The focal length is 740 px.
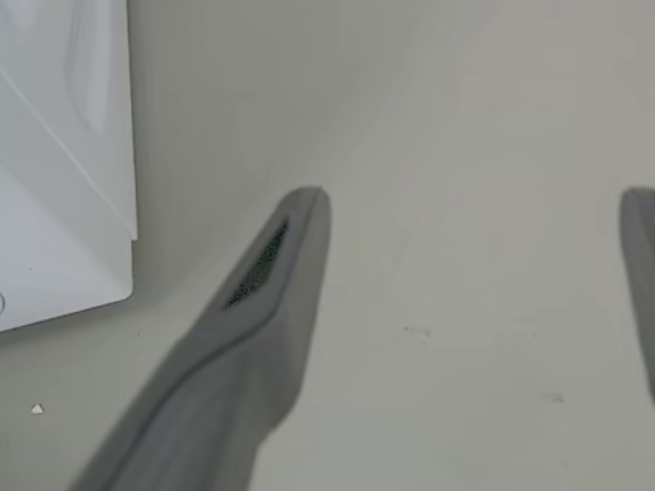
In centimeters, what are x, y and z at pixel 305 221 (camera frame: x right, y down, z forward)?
(-0.3, -0.4, 10.5)

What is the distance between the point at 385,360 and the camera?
48.5cm

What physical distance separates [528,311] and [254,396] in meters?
0.419

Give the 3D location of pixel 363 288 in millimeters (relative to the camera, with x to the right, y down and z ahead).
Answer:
(24, 28, 510)

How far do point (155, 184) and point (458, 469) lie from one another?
0.304m

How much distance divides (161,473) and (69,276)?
41.1cm

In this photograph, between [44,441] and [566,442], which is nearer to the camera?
[566,442]

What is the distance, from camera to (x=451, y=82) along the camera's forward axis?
0.577 m

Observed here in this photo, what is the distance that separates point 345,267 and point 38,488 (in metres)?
0.224

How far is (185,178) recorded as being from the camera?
579 mm

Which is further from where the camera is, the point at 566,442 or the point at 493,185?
the point at 493,185

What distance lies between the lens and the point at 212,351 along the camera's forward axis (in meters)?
0.086

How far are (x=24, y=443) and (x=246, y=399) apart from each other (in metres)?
0.465

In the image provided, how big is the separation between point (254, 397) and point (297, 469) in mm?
395

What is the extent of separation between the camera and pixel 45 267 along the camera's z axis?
1.470 feet

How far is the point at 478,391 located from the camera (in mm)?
464

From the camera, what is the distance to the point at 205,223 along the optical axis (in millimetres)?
557

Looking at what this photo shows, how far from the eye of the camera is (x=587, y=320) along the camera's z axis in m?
0.470

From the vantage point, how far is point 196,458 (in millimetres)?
75

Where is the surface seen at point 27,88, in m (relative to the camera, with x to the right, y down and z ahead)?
(-0.154, -0.083, 0.409)
